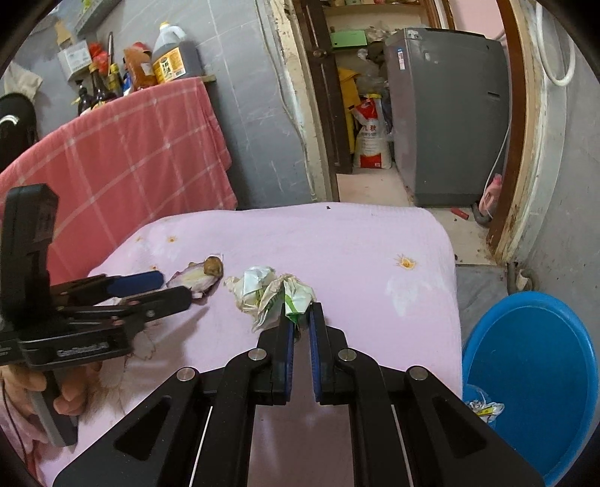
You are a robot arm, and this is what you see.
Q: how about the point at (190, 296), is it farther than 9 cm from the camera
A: Yes.
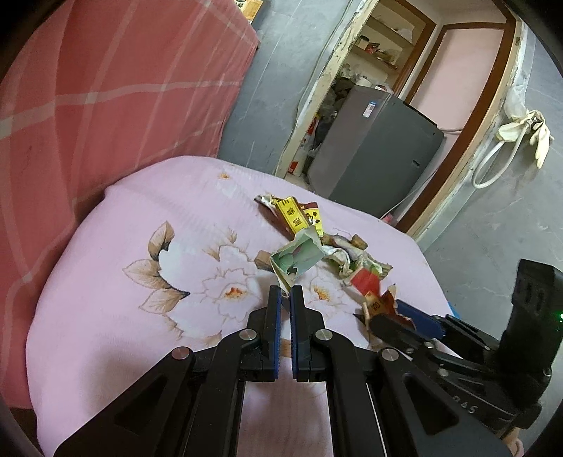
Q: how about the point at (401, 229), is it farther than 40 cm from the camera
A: Yes.
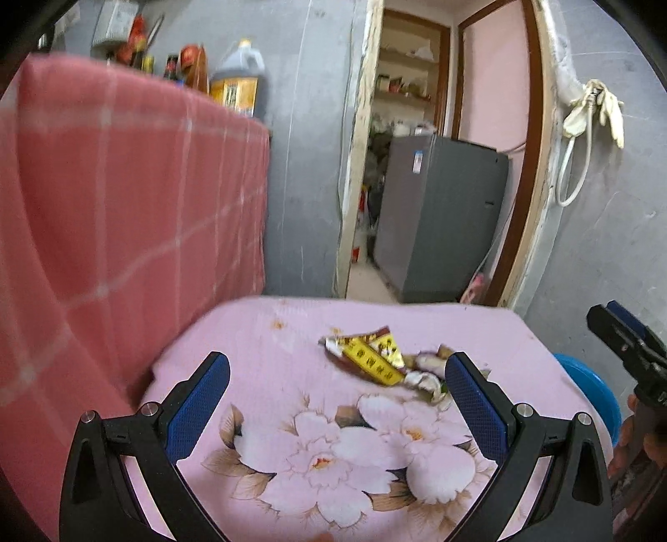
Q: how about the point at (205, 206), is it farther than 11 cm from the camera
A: Yes.
